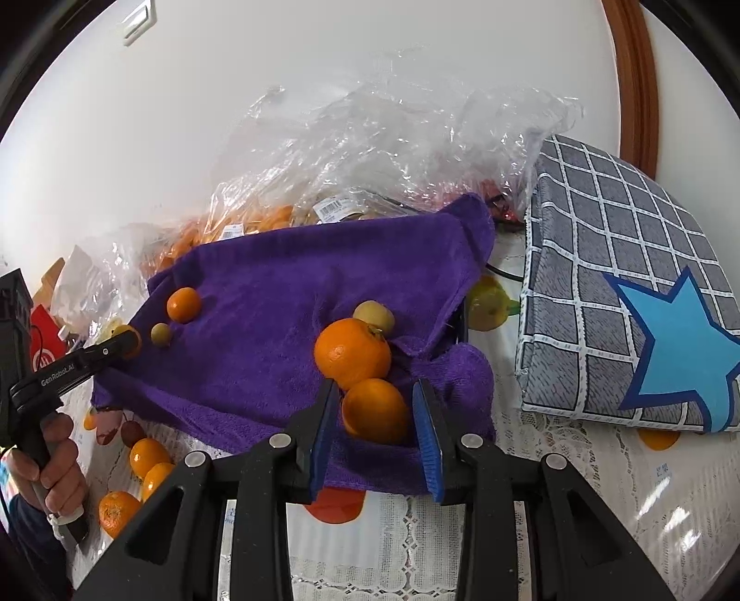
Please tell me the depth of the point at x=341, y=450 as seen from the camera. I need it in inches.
4.3 inches.

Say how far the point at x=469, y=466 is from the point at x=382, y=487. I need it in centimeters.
6.2 centimeters.

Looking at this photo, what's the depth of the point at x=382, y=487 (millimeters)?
113 millimeters.

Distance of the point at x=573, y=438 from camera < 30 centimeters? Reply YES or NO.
YES.

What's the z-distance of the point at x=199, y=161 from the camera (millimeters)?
377 millimeters.

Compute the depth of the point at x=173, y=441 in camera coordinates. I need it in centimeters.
15.9 centimeters.

